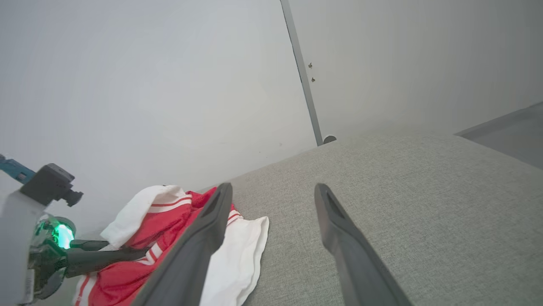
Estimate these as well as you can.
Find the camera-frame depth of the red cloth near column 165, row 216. 0.246 m
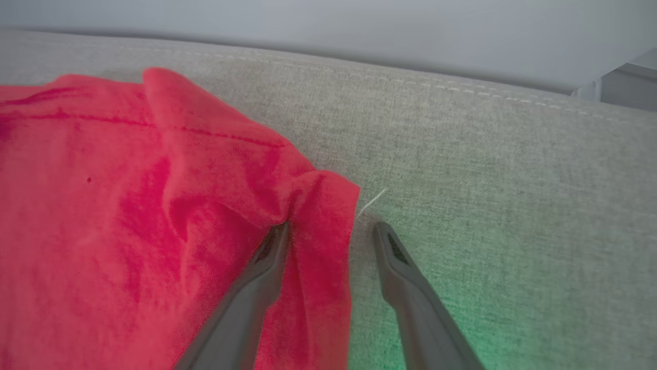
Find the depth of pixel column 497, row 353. 0.093 m
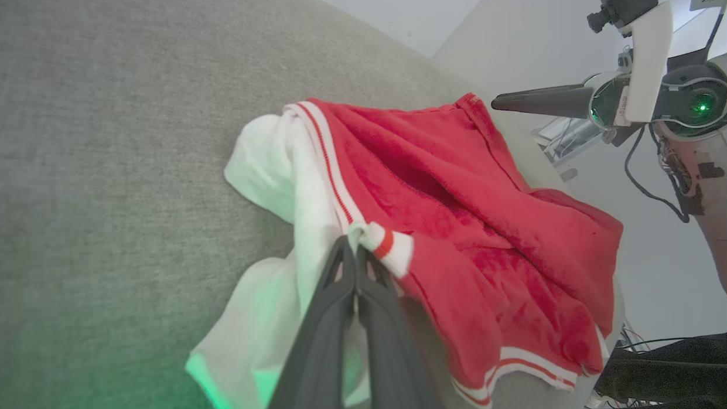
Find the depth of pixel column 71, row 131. 0.109 m
